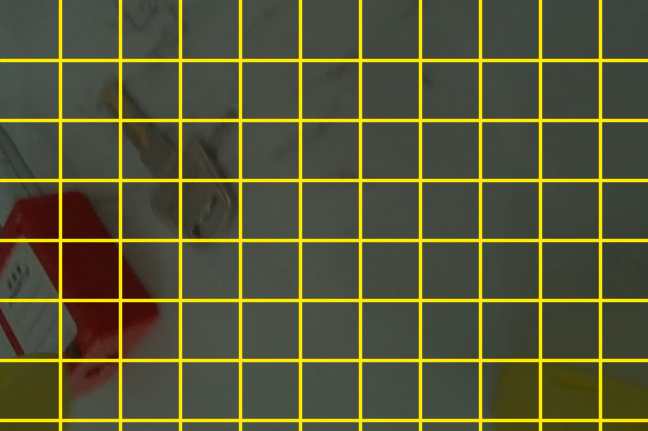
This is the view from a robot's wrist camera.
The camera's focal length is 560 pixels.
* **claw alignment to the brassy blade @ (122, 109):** left: 41mm, up: 26mm
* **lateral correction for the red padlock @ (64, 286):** left
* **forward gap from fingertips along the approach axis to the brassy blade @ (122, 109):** 68mm
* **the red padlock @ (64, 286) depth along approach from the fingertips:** 42mm
